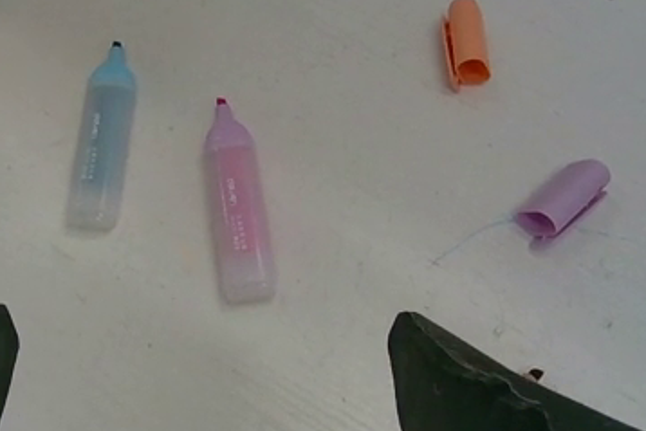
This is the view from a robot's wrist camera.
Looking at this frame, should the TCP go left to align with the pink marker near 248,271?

No

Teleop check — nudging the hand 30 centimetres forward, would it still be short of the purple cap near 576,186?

No

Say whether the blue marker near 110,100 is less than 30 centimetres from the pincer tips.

Yes

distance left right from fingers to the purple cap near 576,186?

It comes to 6.1 inches right.

